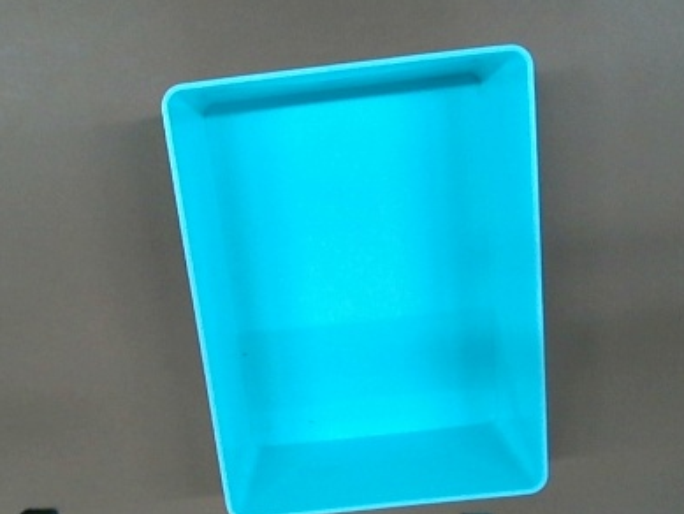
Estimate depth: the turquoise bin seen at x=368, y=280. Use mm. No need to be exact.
560
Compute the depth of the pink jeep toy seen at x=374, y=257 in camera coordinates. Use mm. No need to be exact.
Not visible
